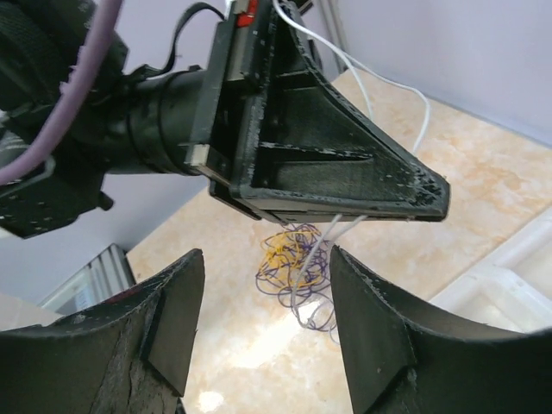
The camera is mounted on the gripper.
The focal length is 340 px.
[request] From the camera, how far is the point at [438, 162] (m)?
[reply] Approx. 0.589 m.
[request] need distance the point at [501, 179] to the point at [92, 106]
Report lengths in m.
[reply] Approx. 0.574 m.
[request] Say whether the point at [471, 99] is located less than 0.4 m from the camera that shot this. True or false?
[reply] False.
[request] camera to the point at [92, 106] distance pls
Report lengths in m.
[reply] Approx. 0.182 m.
